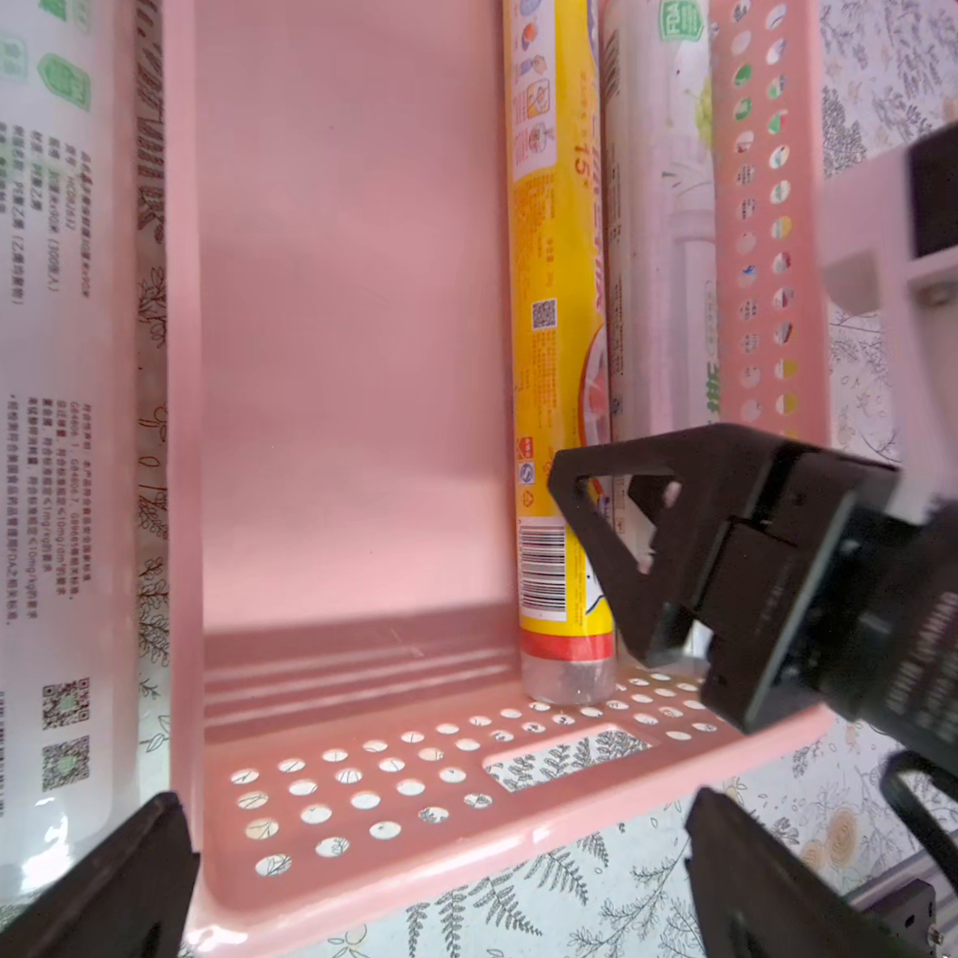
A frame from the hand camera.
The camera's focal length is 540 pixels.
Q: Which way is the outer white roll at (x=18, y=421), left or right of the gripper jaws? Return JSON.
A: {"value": "left"}
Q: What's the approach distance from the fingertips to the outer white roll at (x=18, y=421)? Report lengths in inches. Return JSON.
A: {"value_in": 2.4}
